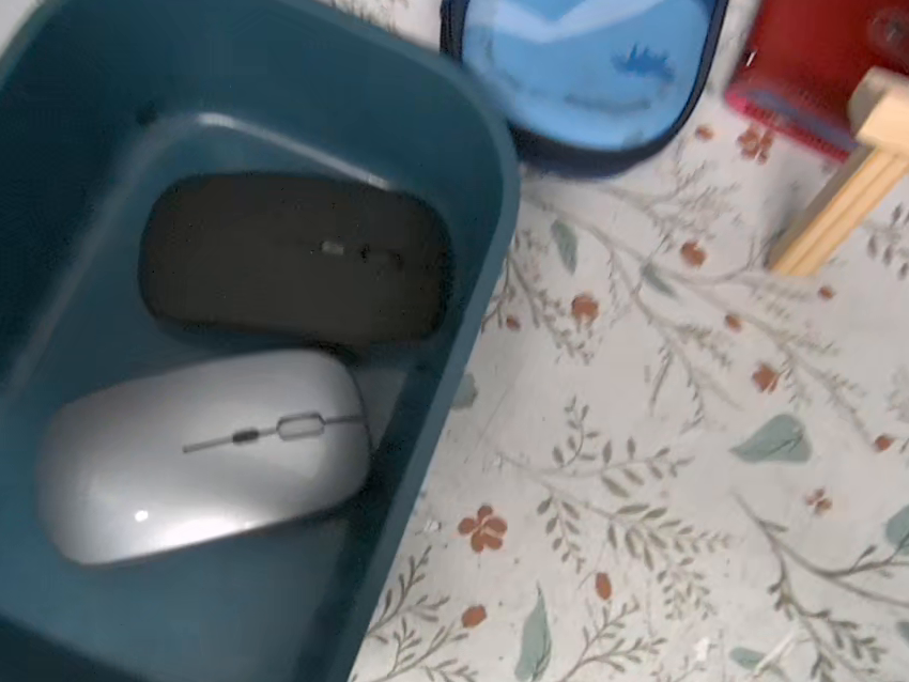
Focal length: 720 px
Any idea how wide the silver mouse at [193, 454] is in mm? Roughly is fine.
Answer: 49
Work out how far the silver mouse at [193, 454] is from the camera's viewpoint. Measure in mm. Roughly is fine.
Answer: 216
Please estimate the real-world length of the silver mouse at [193, 454], taking its longest visible dimension. Measure in mm. Roughly is fine.
Answer: 105
